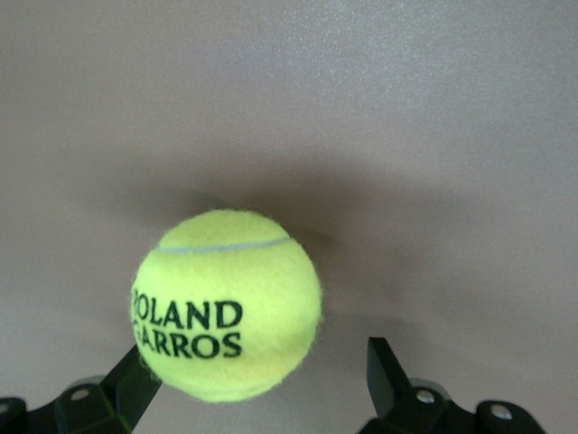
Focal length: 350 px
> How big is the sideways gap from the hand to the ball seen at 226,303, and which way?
0.8 cm to the left
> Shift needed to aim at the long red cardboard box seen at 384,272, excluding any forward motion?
Long red cardboard box not visible
